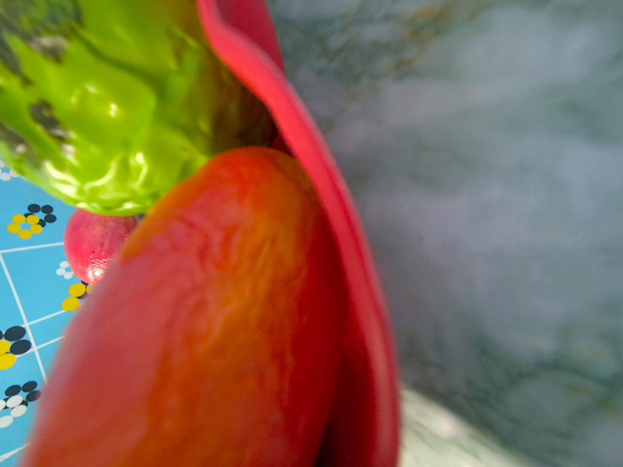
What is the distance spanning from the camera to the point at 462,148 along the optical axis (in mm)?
59

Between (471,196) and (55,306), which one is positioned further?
(55,306)

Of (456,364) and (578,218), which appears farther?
(456,364)

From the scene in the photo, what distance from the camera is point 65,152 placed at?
2.43 inches

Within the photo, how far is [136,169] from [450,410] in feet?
0.362

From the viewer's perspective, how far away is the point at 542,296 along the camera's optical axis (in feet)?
0.183

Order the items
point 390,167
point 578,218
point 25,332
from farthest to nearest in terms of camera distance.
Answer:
point 25,332
point 390,167
point 578,218

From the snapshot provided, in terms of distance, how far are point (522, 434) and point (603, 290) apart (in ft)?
0.145

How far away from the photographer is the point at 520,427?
67 millimetres

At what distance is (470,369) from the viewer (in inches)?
2.89

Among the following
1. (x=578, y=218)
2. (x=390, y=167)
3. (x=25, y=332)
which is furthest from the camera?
(x=25, y=332)

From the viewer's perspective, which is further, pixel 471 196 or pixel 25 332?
pixel 25 332

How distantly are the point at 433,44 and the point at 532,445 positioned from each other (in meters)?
0.099

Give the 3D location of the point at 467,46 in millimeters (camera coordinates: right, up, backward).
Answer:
(34, 38, -54)

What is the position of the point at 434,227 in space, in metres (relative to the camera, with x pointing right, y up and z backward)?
(0.034, 0.001, -0.069)

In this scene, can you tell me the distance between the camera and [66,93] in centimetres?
5.7

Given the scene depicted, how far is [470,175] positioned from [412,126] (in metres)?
0.019

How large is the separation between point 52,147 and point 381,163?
80 millimetres

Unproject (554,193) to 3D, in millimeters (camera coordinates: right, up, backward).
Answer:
(49, 8, -50)

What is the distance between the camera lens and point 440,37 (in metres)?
0.057

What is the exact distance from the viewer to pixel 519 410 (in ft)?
0.218

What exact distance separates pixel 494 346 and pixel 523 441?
0.087 ft

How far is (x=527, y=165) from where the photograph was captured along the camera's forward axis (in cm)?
5.2
